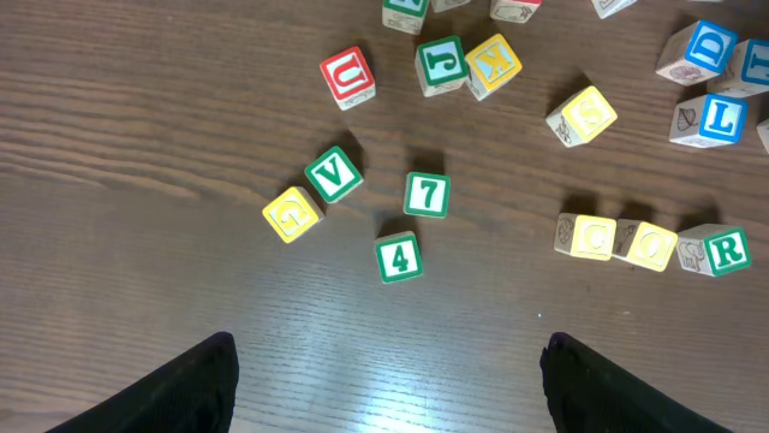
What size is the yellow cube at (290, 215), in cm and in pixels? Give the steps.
Actual span ≈ 3.3 cm
Opposite edges: (274, 228), (311, 199)
Span in pixels = √((311 − 274)² + (228 − 199)²) = 47 px
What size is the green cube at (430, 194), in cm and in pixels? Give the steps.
Actual span ≈ 3.1 cm
Opposite edges: (405, 192), (449, 197)
Span in pixels = √((449 − 405)² + (197 − 192)²) = 44 px
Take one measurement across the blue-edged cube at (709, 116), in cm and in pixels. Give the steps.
Actual span ≈ 3.7 cm
Opposite edges: (704, 147), (713, 95)
Span in pixels = √((713 − 704)² + (147 − 95)²) = 53 px
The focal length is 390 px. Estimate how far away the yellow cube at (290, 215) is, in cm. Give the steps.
Depth = focal length × actual span / span in pixels = 390 × 3.3 / 47 = 27.4 cm
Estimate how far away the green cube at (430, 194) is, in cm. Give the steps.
Depth = focal length × actual span / span in pixels = 390 × 3.1 / 44 = 27.5 cm
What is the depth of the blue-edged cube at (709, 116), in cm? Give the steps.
Depth = focal length × actual span / span in pixels = 390 × 3.7 / 53 = 27.2 cm
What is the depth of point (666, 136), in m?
0.305
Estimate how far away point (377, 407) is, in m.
0.316
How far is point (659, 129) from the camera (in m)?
0.304
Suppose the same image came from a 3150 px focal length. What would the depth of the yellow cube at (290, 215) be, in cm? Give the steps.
Depth = focal length × actual span / span in pixels = 3150 × 3.3 / 47 = 221.2 cm
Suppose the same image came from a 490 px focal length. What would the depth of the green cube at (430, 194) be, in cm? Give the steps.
Depth = focal length × actual span / span in pixels = 490 × 3.1 / 44 = 34.5 cm
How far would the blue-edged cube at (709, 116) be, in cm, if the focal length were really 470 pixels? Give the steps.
Depth = focal length × actual span / span in pixels = 470 × 3.7 / 53 = 32.8 cm
